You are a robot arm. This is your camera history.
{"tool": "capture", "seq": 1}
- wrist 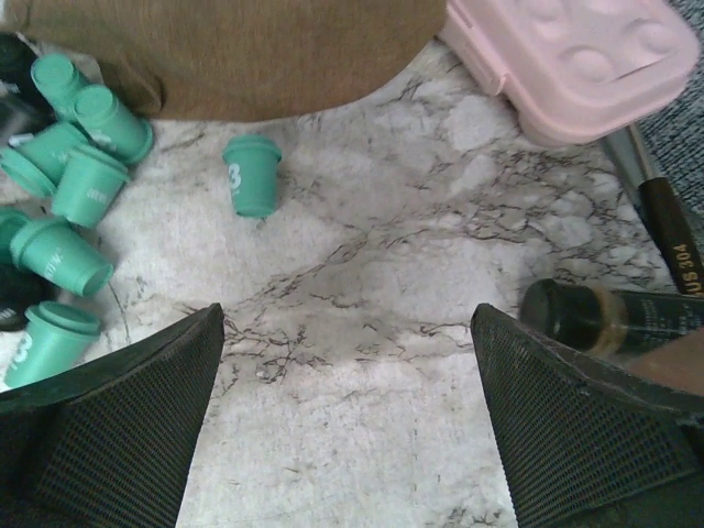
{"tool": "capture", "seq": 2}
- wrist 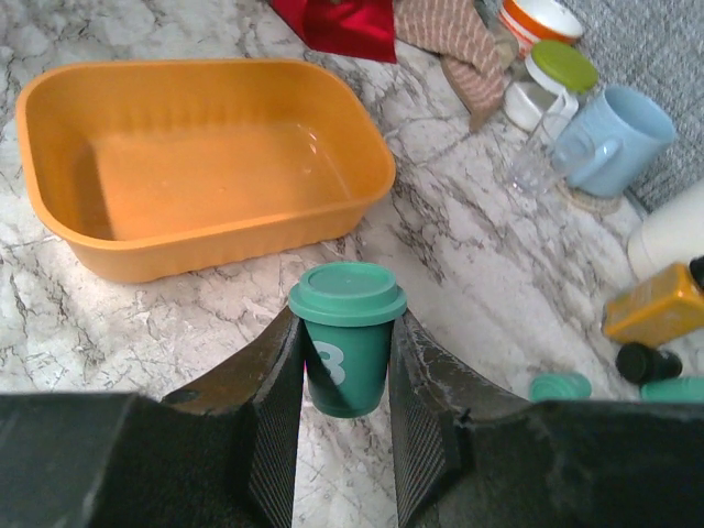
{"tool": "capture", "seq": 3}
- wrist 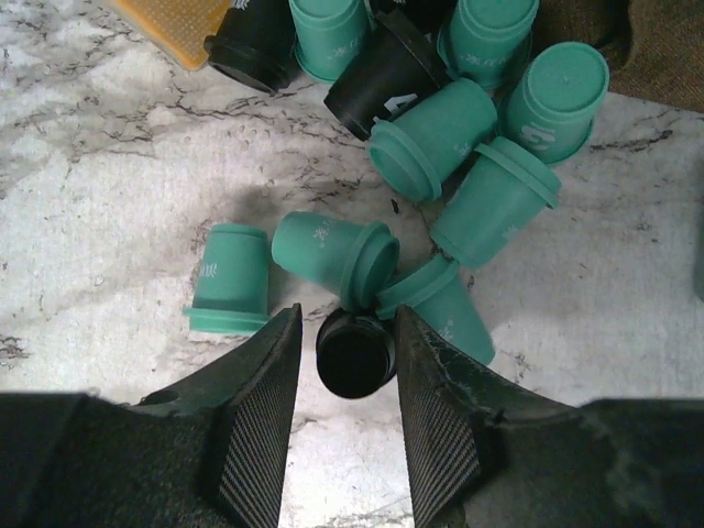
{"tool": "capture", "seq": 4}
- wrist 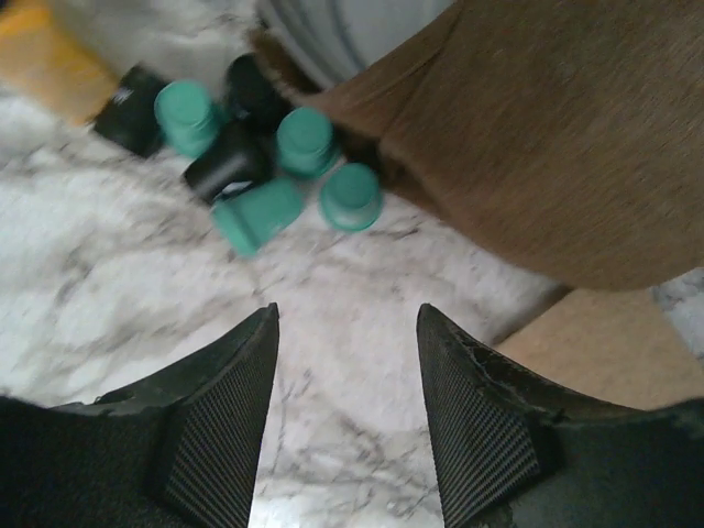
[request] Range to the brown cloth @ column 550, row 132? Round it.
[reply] around 6 inches
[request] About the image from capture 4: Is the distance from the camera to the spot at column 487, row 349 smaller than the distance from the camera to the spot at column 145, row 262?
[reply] yes
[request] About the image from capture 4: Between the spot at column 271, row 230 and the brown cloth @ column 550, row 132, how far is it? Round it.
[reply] around 6 inches
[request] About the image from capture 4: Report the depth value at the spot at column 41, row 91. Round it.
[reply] around 8 inches
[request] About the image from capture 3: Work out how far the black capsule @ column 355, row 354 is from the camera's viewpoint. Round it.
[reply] around 6 inches
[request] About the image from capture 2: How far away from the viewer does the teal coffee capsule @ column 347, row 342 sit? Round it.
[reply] around 5 inches
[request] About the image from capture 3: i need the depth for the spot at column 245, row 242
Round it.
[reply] around 7 inches
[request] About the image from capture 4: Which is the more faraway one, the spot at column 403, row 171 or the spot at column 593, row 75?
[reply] the spot at column 403, row 171
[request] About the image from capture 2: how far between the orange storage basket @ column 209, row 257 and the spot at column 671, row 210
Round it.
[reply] around 18 inches
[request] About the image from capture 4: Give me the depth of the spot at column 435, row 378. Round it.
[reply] around 4 inches
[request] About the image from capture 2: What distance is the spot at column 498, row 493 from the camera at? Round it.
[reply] around 2 inches
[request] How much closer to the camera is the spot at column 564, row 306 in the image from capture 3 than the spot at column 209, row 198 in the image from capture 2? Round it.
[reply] 7 inches
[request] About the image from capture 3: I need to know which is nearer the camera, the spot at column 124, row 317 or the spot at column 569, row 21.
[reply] the spot at column 569, row 21
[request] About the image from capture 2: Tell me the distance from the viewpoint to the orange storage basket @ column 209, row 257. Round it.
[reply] around 12 inches
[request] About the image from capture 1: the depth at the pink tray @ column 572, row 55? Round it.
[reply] around 10 inches
